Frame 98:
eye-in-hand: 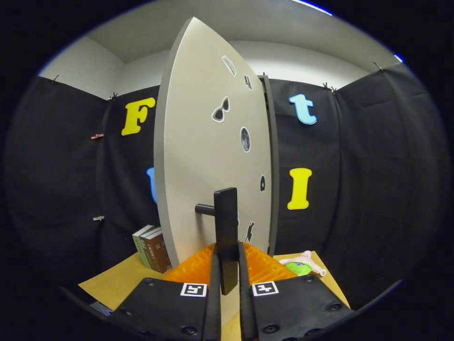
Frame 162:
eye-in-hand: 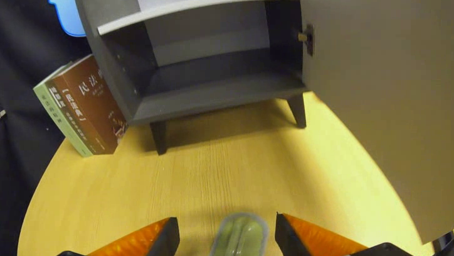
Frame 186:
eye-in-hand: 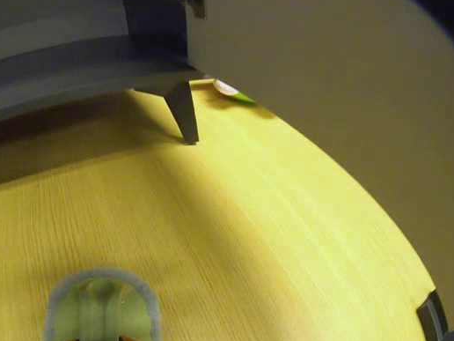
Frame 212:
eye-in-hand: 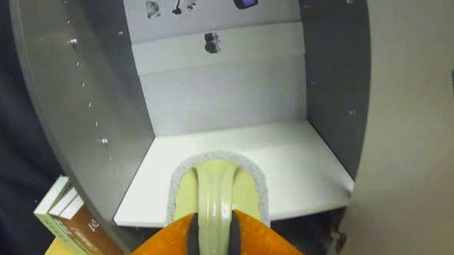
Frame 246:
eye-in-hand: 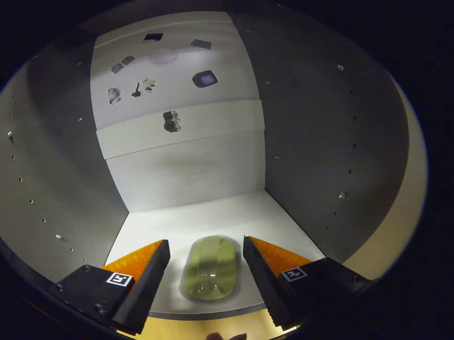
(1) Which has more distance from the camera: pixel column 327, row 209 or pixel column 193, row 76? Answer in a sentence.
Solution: Between pixel column 193, row 76 and pixel column 327, row 209, the one lying at greater depth is pixel column 193, row 76.
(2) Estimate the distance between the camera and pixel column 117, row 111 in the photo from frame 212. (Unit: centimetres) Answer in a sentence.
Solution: The depth of pixel column 117, row 111 in the photo from frame 212 is 38.8 centimeters.
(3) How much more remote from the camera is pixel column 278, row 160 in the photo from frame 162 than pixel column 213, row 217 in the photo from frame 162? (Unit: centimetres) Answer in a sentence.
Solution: Compared with pixel column 213, row 217 in the photo from frame 162, pixel column 278, row 160 in the photo from frame 162 is farther from the lens by 5.4 centimeters.
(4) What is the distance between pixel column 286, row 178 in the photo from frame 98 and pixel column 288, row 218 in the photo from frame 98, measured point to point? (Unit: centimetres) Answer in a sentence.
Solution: The real-world distance between pixel column 286, row 178 in the photo from frame 98 and pixel column 288, row 218 in the photo from frame 98 is approximately 25.8 centimeters.
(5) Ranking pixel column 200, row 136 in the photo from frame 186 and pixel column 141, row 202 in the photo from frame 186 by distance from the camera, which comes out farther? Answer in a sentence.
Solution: Comparing how far pixel column 200, row 136 in the photo from frame 186 and pixel column 141, row 202 in the photo from frame 186 are from the camera, the farther is pixel column 200, row 136 in the photo from frame 186.
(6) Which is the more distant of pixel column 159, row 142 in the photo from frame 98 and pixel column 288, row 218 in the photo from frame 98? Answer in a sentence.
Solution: Between pixel column 288, row 218 in the photo from frame 98 and pixel column 159, row 142 in the photo from frame 98, the one that lies farther from the camera is pixel column 288, row 218 in the photo from frame 98.
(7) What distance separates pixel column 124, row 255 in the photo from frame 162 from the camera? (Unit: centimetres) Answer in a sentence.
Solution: As far as I can tell, pixel column 124, row 255 in the photo from frame 162 is 7.4 centimeters from the camera.
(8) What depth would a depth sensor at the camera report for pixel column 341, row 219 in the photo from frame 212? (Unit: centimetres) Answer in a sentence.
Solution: The distance from the camera to pixel column 341, row 219 in the photo from frame 212 is 35.2 centimeters.
